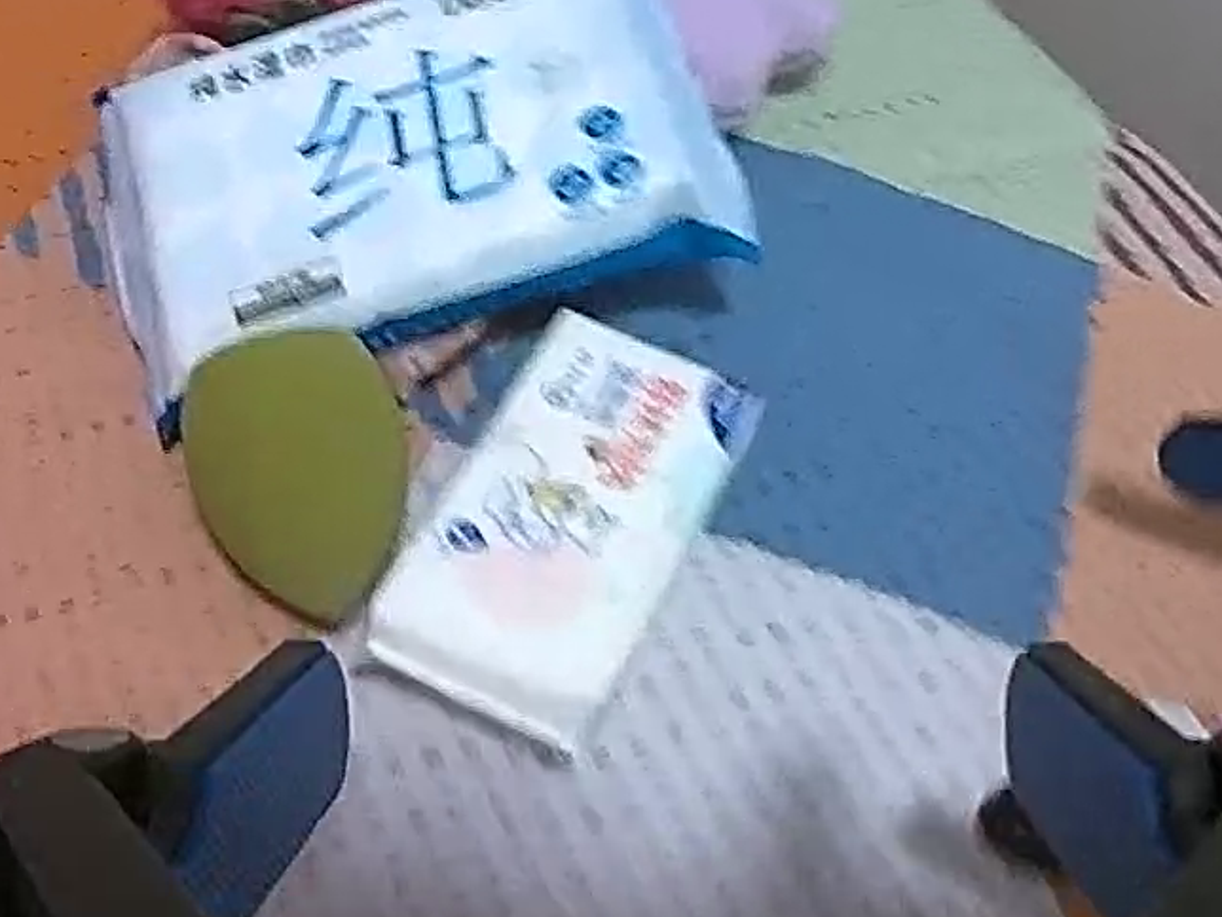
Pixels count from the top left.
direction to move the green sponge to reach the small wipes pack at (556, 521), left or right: right
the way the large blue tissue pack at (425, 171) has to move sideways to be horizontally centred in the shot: right.
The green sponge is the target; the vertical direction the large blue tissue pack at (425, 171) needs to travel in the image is down.
